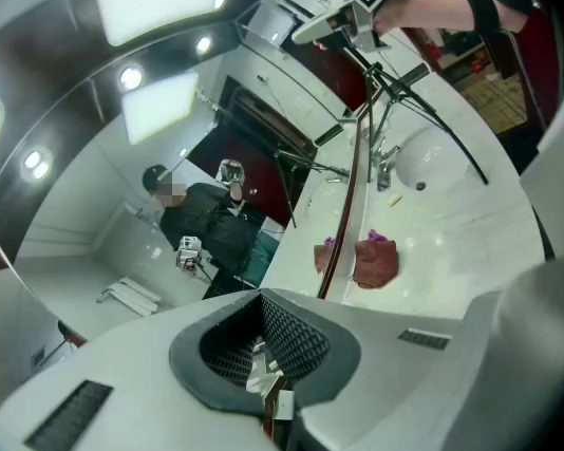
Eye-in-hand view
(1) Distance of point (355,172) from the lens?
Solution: ~71.5 cm.
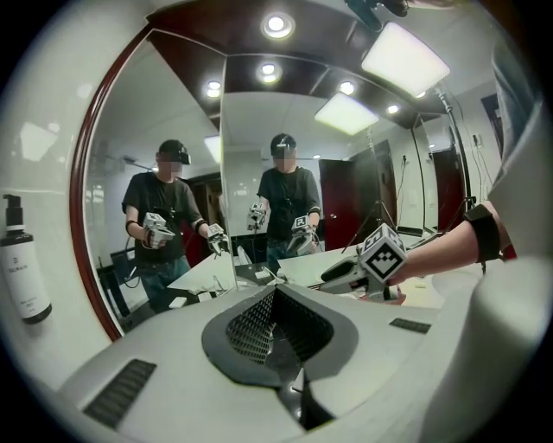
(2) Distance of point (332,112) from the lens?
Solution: ~69.7 cm.
